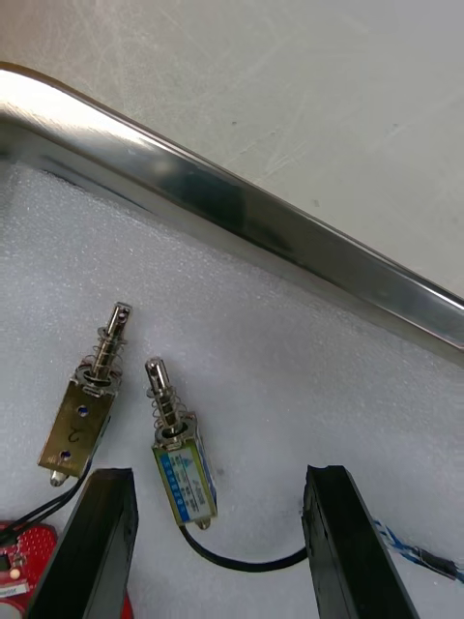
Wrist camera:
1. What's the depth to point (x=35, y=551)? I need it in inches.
5.1 inches
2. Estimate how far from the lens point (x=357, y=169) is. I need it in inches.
4.7 inches
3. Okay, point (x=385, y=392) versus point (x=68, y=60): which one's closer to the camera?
point (x=68, y=60)
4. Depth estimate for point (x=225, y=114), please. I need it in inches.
4.4 inches
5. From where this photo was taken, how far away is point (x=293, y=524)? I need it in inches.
5.6 inches
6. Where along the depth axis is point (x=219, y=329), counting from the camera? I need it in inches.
4.9 inches
